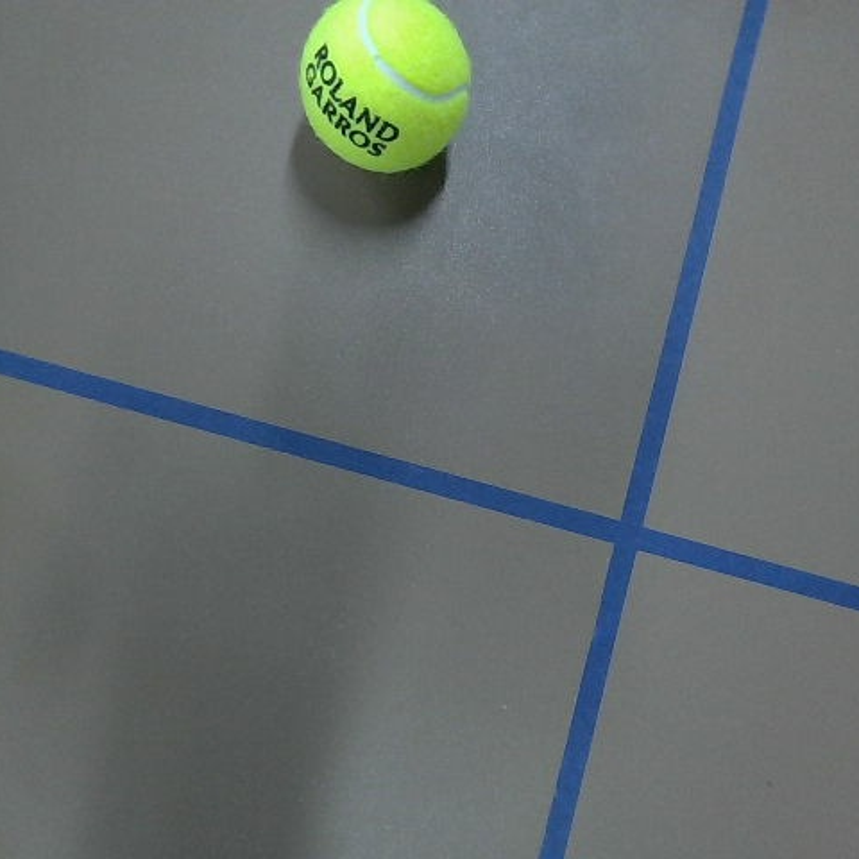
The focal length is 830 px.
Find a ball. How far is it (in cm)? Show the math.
Position in the image: (387, 67)
Edge pixels: (301, 86), (467, 86)
Apparent span = 467 - 301 = 166 px
True span ≈ 6.4 cm
Distance from the camera = focal length × true span / apparent span = 830 × 6.4 / 166 = 32.0 cm
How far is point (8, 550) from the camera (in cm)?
33.7
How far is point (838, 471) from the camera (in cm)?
36.2
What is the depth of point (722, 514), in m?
0.357
